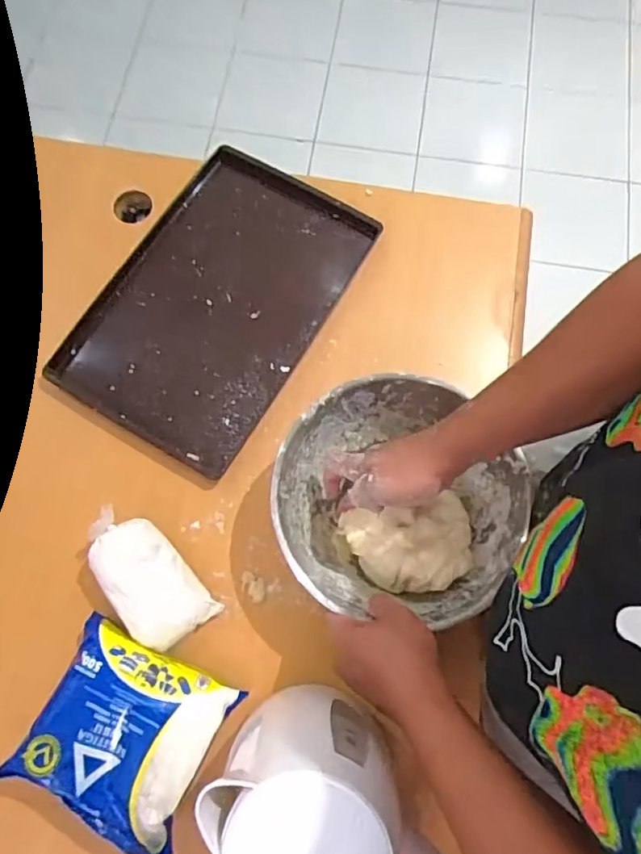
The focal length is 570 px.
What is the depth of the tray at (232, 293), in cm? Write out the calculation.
Edge pixels: (292, 176), (123, 429)
Actual size ≈ 36.2 cm
Apparent size = sqrt((292 - 123)^2 + (429 - 176)^2) = 304 px
Distance = focal length * actual size / apparent size = 570 * 36.2 / 304 = 67.9 cm
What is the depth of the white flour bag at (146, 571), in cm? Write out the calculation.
Edge pixels: (100, 509), (200, 627)
Actual size ≈ 15.5 cm
Apparent size = sqrt((200 - 100)^2 + (627 - 509)^2) = 155 px
Distance = focal length * actual size / apparent size = 570 * 15.5 / 155 = 57.0 cm
